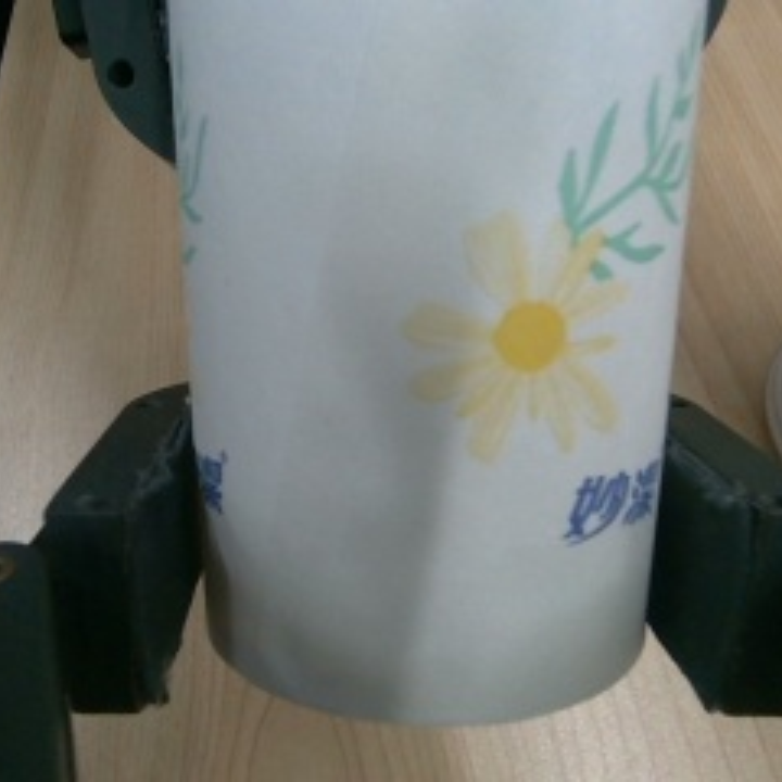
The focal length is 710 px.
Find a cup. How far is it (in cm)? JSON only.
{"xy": [434, 148], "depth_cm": 5.7}
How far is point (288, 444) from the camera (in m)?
0.07
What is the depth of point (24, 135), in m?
0.26
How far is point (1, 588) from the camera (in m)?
0.06
